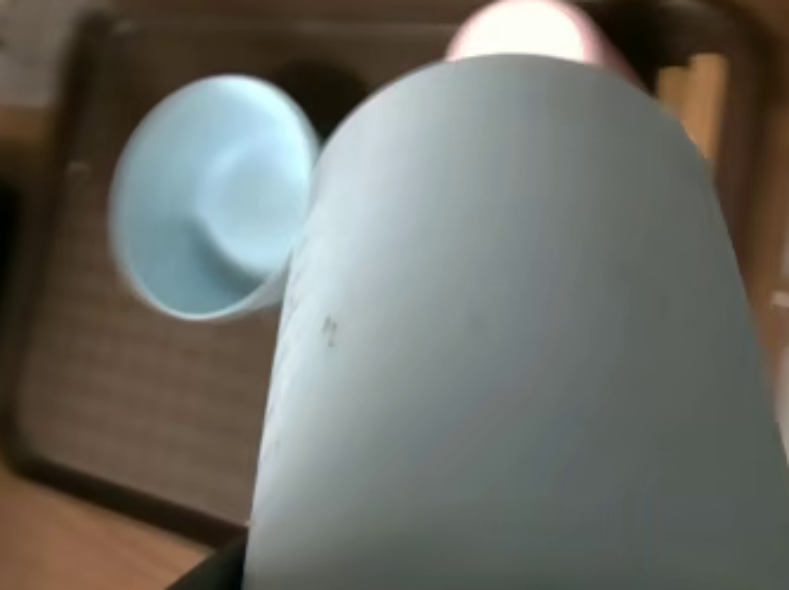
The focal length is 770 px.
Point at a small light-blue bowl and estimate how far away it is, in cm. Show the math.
Position in the image: (220, 152)
Opposite edges: (185, 319), (234, 76)
Span in the image = √((234 − 185)² + (319 − 76)²) = 248 px
Physical span ≈ 12.2 cm
Distance from the camera = focal length × physical span ÷ span in the image = 770 × 12.2 ÷ 248 = 37.9 cm
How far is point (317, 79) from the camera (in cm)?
41.1
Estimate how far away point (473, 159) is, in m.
0.090
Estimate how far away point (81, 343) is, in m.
0.445
